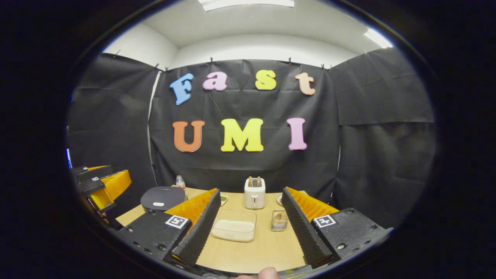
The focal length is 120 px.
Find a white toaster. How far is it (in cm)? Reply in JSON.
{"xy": [254, 188], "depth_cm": 68.7}
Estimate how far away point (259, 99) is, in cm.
106.7
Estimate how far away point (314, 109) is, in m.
1.04
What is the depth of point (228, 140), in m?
1.04
